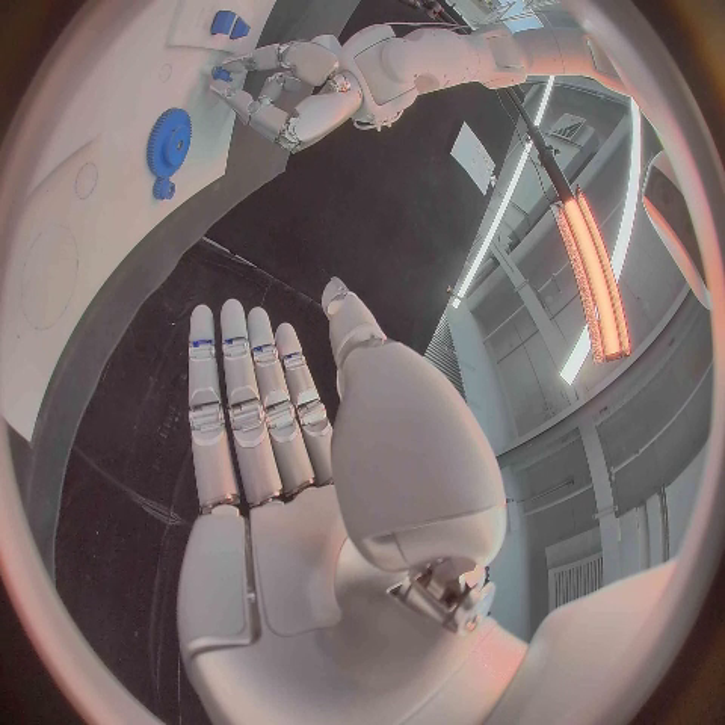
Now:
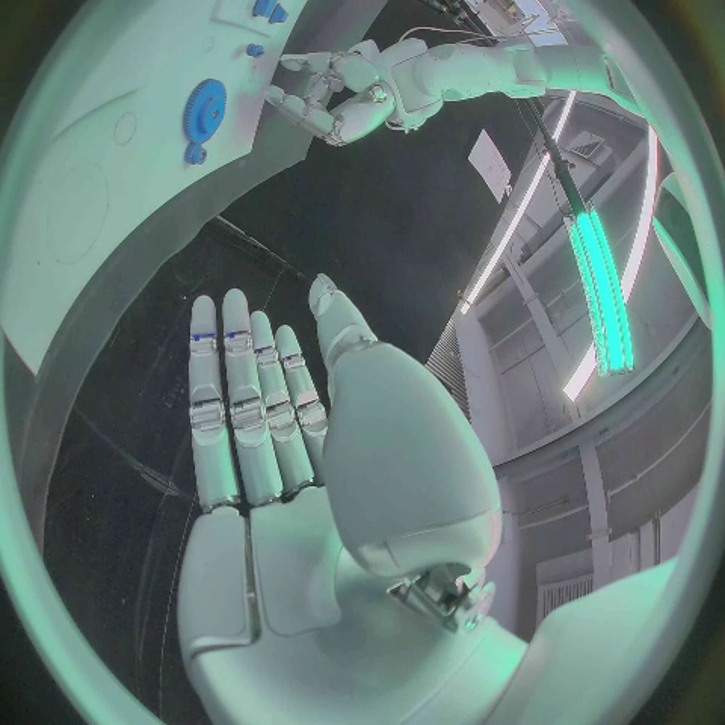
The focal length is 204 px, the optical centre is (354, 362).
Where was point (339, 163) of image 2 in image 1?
[320, 171]
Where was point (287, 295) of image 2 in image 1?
[276, 310]
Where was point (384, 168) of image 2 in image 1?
[366, 171]
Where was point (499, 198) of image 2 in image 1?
[484, 190]
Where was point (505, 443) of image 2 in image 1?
[505, 432]
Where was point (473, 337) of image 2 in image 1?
[466, 330]
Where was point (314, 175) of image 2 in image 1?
[296, 186]
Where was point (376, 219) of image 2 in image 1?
[361, 224]
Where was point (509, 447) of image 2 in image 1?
[510, 436]
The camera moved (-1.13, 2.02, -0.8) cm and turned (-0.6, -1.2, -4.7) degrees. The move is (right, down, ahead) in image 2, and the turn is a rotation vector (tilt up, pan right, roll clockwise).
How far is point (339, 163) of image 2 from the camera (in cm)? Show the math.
Match in image 1: (320, 171)
Lens distortion: too large to triangulate
Depth by eye ≈ 70.9 cm
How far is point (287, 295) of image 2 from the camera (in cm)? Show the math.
Match in image 1: (276, 310)
Lens distortion: too large to triangulate
Depth by eye ≈ 84.1 cm
